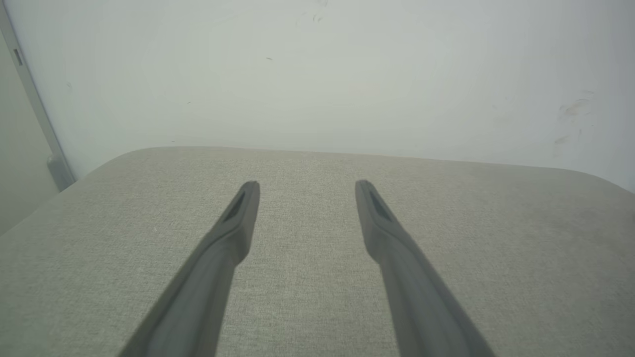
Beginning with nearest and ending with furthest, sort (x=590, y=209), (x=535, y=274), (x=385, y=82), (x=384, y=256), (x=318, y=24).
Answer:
(x=384, y=256) < (x=535, y=274) < (x=590, y=209) < (x=318, y=24) < (x=385, y=82)

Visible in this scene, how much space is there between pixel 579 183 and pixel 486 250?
365mm

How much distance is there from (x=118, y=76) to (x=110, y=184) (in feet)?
1.283

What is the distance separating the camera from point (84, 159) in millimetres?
719

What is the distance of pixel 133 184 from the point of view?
1.206 feet

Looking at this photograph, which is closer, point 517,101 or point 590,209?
point 590,209

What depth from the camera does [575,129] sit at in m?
0.671

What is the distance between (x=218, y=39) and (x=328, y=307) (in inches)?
23.41

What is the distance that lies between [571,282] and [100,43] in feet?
3.128

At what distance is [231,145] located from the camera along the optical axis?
0.690m

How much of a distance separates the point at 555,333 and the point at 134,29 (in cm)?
86.4

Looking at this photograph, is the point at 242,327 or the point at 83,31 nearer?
the point at 242,327

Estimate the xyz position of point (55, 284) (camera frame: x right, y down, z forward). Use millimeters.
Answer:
(-246, 109, 217)

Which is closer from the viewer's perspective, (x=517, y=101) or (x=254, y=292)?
(x=254, y=292)

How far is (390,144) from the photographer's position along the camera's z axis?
2.261ft

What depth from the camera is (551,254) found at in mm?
285

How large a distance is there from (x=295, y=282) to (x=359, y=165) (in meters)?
0.276

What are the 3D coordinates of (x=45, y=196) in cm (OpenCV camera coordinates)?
(-77.1, 7.6, 66.0)

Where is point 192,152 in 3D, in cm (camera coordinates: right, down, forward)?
(-24.4, -3.4, 48.2)

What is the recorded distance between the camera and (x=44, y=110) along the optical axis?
64.1cm

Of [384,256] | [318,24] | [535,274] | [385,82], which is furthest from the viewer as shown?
[385,82]

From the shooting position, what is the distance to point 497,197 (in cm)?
39.0

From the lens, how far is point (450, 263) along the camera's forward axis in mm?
267
